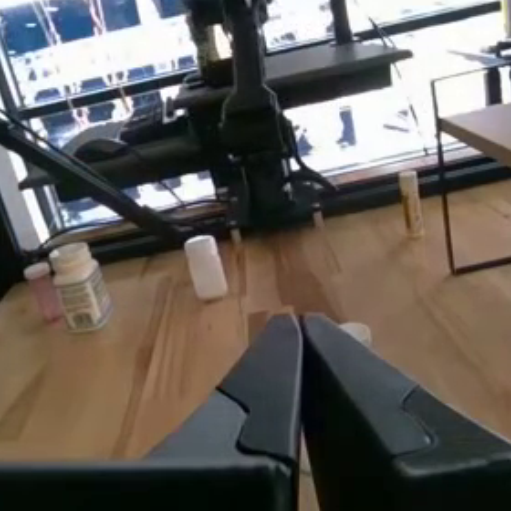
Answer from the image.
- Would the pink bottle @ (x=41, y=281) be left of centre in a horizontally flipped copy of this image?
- No
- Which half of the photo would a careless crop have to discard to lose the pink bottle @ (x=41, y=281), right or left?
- Left
